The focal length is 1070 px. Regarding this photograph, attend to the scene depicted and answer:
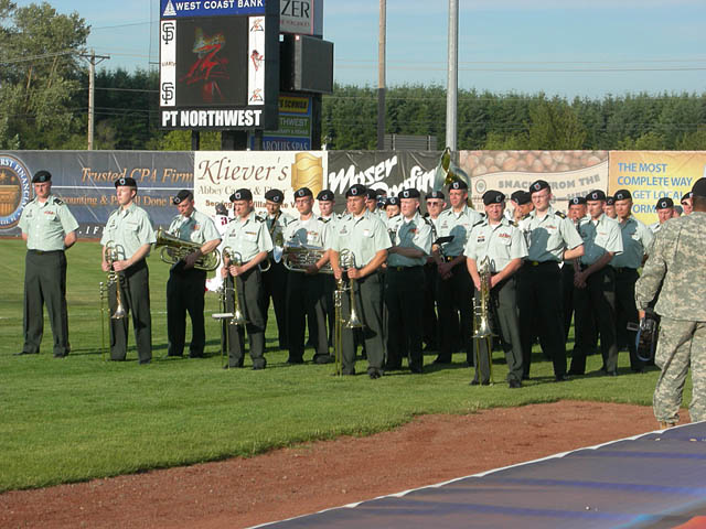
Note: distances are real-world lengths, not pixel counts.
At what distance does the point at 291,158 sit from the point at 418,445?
2089 centimetres

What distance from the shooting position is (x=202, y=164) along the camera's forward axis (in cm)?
3064

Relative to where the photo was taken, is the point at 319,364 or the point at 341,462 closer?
the point at 341,462

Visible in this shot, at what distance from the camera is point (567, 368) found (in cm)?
1346

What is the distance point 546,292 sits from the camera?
11852mm

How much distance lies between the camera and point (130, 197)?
512 inches

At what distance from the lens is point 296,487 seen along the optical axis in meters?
7.38

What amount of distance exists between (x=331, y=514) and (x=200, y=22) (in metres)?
26.3

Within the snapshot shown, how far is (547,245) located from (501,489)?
8.40 metres

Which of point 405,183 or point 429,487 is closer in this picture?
point 429,487

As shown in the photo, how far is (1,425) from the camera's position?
9031 mm

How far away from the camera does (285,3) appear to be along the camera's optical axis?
29.8 metres

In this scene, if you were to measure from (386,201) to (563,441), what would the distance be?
5969 mm

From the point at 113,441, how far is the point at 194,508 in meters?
1.87

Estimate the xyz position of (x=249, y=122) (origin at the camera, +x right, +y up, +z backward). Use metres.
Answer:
(-2.70, 3.71, -27.92)

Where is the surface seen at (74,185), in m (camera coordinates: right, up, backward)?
(-8.74, 2.47, -33.47)

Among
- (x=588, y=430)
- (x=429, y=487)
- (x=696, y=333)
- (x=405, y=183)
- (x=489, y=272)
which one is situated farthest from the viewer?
(x=405, y=183)

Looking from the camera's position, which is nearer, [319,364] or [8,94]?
[319,364]

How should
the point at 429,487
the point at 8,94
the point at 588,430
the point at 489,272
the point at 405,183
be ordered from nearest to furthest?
1. the point at 429,487
2. the point at 588,430
3. the point at 489,272
4. the point at 405,183
5. the point at 8,94

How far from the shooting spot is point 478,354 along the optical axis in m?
11.7

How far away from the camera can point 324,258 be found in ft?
42.5

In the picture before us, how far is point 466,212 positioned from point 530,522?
36.1ft

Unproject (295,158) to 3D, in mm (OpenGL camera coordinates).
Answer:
(-1575, 2895, -29016)
